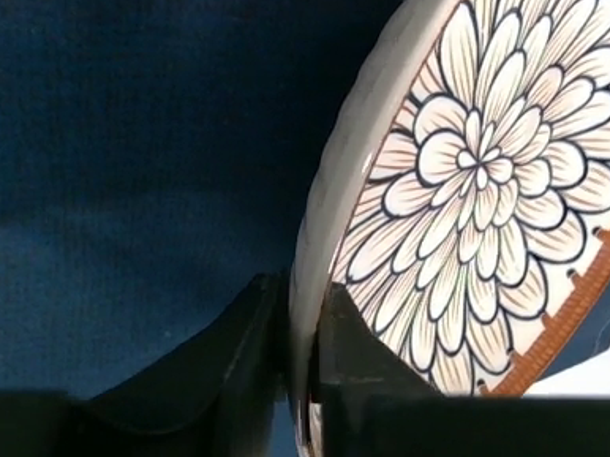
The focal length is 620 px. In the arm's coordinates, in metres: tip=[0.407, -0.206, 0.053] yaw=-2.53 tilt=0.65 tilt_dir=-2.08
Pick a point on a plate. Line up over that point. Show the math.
Plate: at (527, 101)
Going straight down, the gripper lands at: (233, 226)
Offset right in the picture ≈ 0.101 m
Offset up in the picture ≈ 0.016 m
Picture right, in the arm's axes = (cos(yaw), sin(yaw)) = (cos(-2.53), sin(-2.53)) = (-0.819, -0.574)
Picture up, in the arm's axes = (-sin(yaw), cos(yaw)) = (0.574, -0.819)
Move = offset right * picture right + offset up * picture up = 0.101 * (-0.819, -0.574) + 0.016 * (0.574, -0.819) = (-0.074, -0.071) m
New position = tip + move = (0.407, -0.206) + (-0.074, -0.071) = (0.333, -0.277) m
Distance to move = sqrt((-0.074)^2 + (-0.071)^2) = 0.103 m
Lined up already (within 0.02 m)? 0.103 >= 0.02, so no
